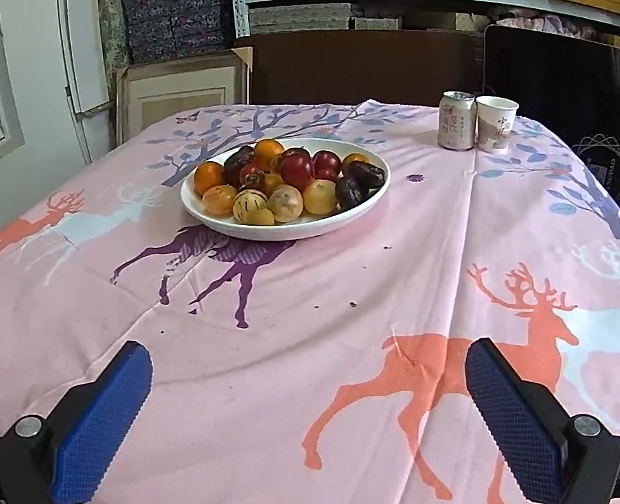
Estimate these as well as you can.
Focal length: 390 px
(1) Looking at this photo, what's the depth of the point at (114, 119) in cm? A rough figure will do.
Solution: 161
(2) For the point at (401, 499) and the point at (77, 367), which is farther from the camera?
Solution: point at (77, 367)
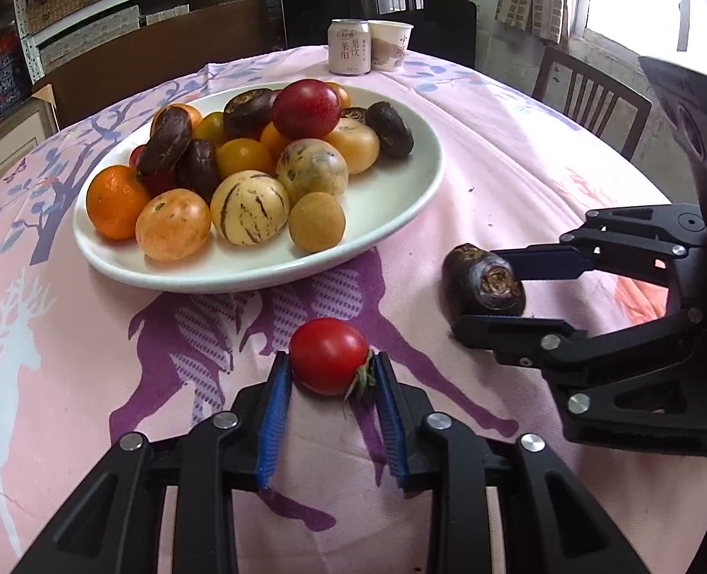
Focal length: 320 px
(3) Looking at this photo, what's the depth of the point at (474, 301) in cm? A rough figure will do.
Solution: 13
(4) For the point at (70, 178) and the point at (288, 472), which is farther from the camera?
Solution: point at (70, 178)
